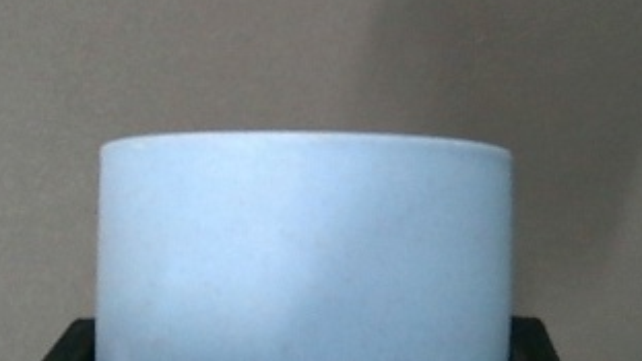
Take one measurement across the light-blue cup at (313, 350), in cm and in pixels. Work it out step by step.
Real size ≈ 6.7 cm
Edges: (98, 350), (506, 350)
Apparent size = 506 - 98 = 408 px
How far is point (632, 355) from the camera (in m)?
0.28
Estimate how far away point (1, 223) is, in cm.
28.1
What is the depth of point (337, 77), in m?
0.28
